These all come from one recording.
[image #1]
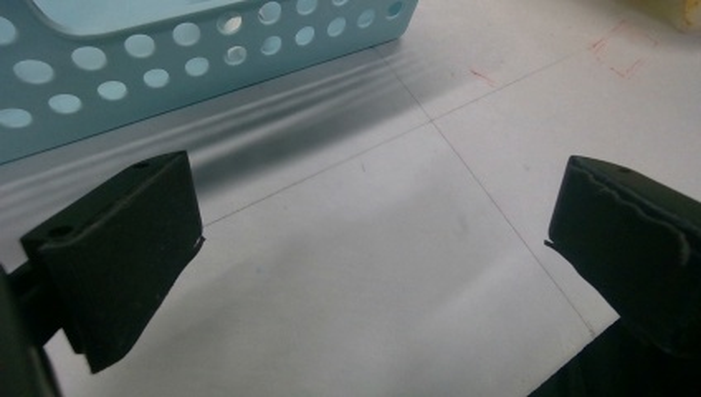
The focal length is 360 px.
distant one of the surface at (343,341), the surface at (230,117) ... the surface at (230,117)
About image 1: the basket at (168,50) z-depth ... 124 mm
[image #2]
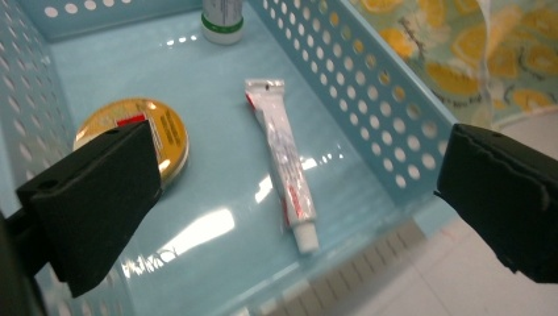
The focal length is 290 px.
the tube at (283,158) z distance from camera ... 204 mm
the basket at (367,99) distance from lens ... 208 mm
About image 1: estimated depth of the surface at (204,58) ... 135 mm
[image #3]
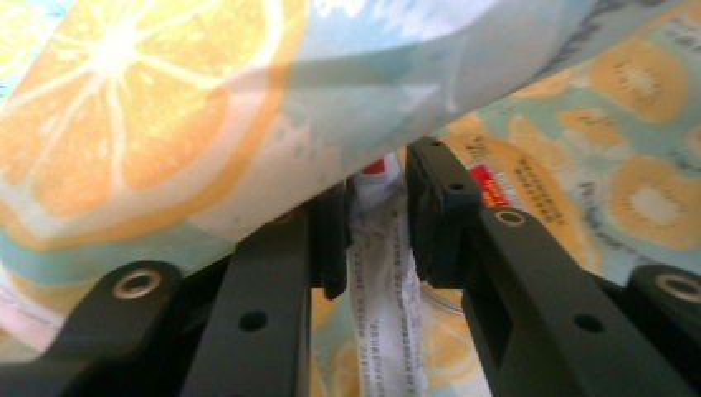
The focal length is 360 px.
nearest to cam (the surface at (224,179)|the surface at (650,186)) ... the surface at (224,179)
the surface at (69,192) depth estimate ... 69 mm
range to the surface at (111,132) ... 68 mm
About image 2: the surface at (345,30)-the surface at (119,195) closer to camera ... the surface at (119,195)
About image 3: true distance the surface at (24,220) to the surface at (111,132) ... 26 mm
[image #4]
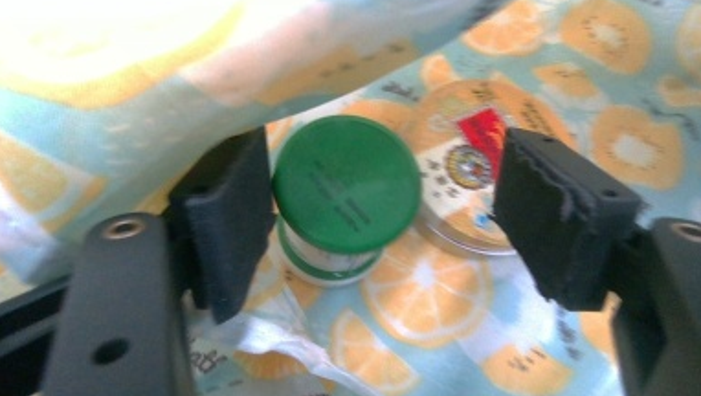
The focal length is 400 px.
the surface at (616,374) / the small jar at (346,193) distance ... 125 mm
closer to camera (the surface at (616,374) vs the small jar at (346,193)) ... the small jar at (346,193)
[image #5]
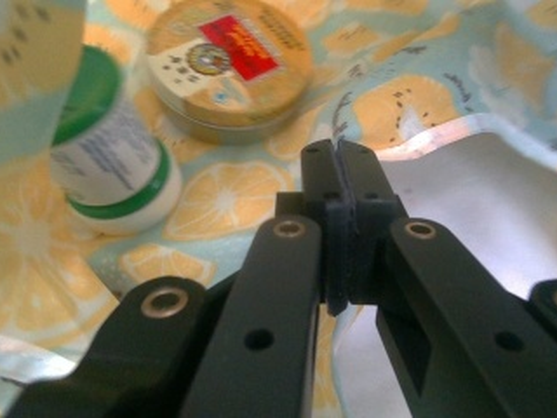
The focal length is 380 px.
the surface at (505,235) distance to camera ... 190 mm
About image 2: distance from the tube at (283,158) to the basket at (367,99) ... 75 mm
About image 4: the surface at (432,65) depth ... 191 mm
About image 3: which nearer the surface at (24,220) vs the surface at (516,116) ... the surface at (24,220)
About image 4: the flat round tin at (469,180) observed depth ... 145 mm
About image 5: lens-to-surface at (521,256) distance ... 186 mm
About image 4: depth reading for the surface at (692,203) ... 173 mm
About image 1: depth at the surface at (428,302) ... 132 mm
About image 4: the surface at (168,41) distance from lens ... 72 mm
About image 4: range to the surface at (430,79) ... 187 mm
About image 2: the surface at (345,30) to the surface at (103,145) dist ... 185 mm
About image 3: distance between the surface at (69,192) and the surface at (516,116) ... 178 mm
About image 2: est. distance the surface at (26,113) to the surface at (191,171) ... 96 mm
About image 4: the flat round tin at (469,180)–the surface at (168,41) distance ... 108 mm
